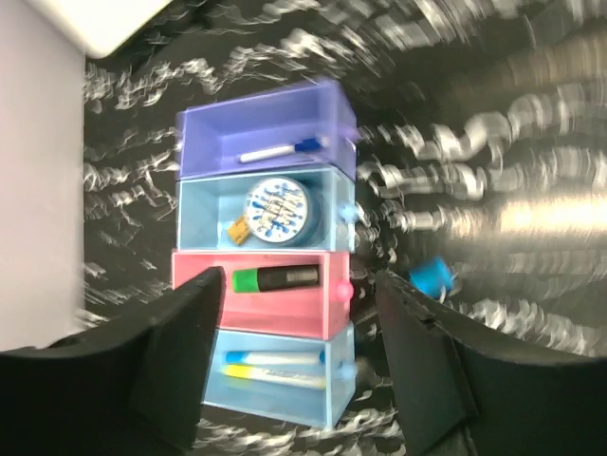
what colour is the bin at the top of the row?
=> the bin at the top is purple.
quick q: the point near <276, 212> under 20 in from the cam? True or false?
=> True
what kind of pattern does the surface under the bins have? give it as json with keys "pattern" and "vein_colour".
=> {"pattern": "marble-like veins", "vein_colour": "white"}
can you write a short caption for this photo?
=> a gripper hovers over a row of four small open bins holding pens and other little items.
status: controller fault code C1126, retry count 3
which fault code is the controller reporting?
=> the controller is reporting fault code C1126.
